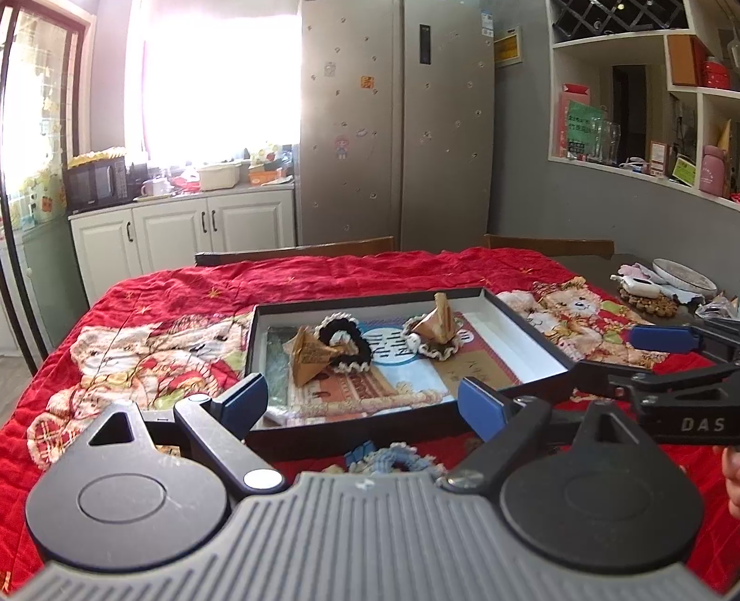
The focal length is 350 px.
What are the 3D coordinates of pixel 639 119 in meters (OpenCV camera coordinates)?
(1.710, -1.135, 1.474)

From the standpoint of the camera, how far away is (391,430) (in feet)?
0.868

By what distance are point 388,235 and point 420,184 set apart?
0.895 ft

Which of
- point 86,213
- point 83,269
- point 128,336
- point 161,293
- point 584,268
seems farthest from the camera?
point 83,269

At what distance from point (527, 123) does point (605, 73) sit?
0.506 meters

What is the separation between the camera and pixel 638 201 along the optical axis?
0.856 meters

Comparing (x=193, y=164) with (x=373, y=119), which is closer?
(x=373, y=119)

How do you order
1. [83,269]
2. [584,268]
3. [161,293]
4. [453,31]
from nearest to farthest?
[161,293] → [584,268] → [453,31] → [83,269]

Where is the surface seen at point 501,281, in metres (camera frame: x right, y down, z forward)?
(0.238, -0.034, 0.597)

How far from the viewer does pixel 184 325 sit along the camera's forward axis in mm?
443

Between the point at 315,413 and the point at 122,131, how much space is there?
7.540 ft

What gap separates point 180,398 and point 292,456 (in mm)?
145

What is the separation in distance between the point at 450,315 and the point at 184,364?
314mm

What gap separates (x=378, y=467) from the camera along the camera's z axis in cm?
23.0

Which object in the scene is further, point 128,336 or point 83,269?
point 83,269

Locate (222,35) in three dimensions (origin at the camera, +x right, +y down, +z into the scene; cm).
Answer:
(-92.7, -167.1, 157.8)

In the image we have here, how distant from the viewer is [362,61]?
120.1cm

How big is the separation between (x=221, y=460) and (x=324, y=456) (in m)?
0.217

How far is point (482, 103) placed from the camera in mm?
1394

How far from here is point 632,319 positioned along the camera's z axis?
0.458 meters

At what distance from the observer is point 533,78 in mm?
1203

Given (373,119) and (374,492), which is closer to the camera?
(374,492)

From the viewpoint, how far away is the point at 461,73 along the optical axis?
1.310 m
